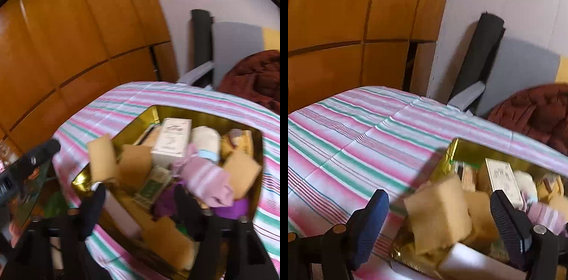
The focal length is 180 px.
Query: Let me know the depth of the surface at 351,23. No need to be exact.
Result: Approximately 591 mm.
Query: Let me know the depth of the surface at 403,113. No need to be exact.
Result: Approximately 527 mm.
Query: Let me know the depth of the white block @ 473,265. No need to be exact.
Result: Approximately 146 mm.
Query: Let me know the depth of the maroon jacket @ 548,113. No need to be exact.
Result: Approximately 806 mm.
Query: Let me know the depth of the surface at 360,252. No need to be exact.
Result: Approximately 71 mm.
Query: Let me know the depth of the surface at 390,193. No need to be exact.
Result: Approximately 288 mm.
